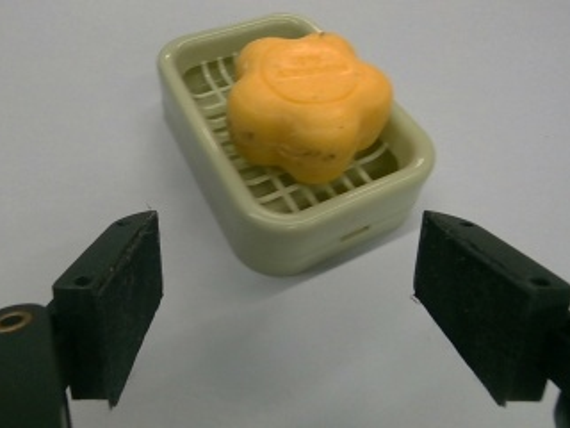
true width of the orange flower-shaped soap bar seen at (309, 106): 5.8 cm
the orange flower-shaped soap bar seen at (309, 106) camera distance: 13.3 cm
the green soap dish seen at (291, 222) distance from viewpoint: 13.1 cm
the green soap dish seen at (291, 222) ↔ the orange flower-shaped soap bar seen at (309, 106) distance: 4.0 cm
